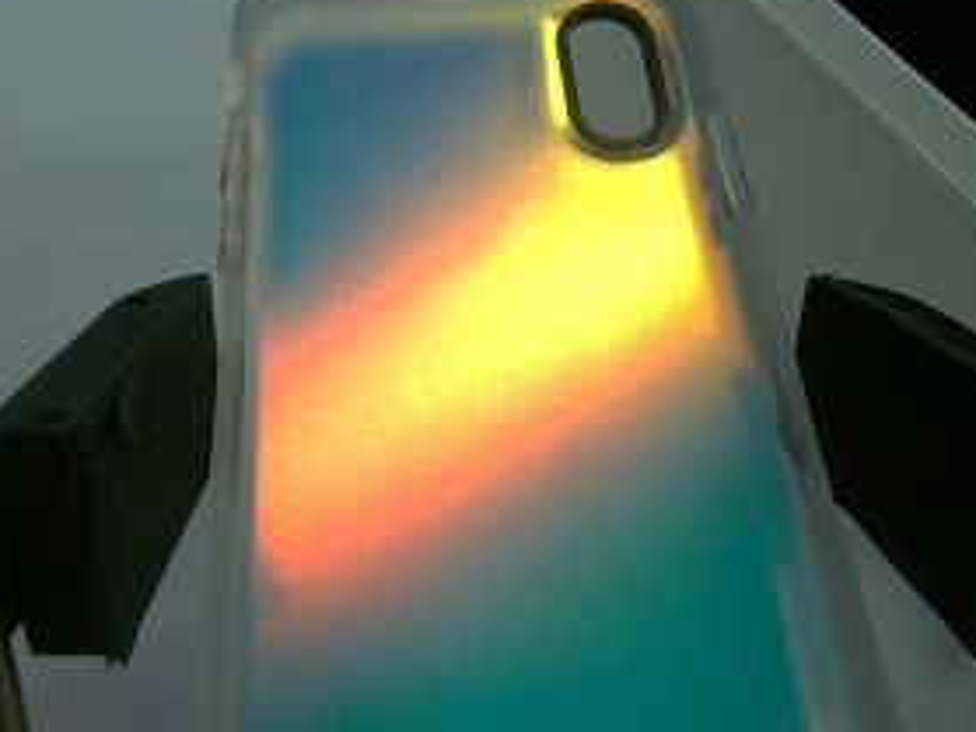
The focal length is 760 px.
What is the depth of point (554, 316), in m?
0.088
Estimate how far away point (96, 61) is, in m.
0.240
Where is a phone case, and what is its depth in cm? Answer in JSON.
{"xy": [515, 555], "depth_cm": 7.5}
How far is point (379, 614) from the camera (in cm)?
7.3
